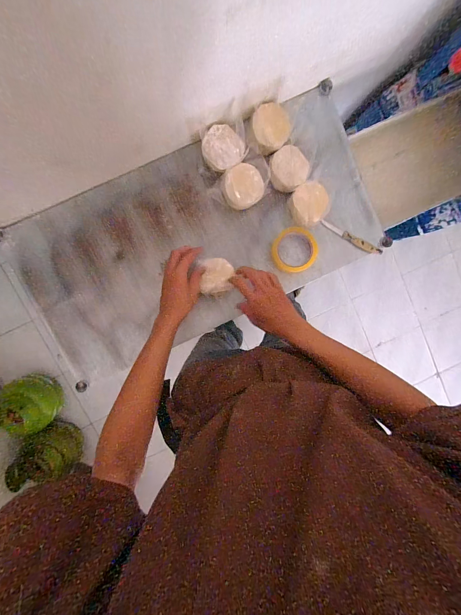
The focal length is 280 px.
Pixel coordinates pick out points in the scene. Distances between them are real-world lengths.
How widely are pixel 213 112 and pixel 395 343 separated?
143.2cm

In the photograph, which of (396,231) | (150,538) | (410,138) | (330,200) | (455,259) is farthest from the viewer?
(455,259)

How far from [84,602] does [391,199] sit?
980 mm

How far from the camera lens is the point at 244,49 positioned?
1.537ft

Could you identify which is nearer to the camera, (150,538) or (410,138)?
(150,538)

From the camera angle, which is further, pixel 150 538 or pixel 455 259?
pixel 455 259

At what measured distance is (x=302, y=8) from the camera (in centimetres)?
45.3

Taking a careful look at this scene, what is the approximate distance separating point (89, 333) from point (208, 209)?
1.263 feet

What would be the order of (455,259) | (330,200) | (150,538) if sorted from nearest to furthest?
(150,538), (330,200), (455,259)

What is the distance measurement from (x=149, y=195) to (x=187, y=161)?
0.110m

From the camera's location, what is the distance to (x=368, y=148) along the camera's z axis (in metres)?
0.733

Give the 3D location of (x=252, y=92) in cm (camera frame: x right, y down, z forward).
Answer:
(4.1, -40.1, 51.5)

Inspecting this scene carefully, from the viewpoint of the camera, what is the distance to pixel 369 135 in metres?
0.713

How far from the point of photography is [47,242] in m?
0.590

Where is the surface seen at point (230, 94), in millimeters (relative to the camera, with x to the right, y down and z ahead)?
(0, -395, 512)

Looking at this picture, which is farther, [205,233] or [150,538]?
[205,233]

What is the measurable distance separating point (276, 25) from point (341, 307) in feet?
4.143

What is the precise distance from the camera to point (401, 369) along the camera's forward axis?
4.893 feet

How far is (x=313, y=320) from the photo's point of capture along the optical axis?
1.573 metres

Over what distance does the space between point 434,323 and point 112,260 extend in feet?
5.719

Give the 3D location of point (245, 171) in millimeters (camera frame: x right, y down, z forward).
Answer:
(32, -283, 573)

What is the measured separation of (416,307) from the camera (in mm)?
1625

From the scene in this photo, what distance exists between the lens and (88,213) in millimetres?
601
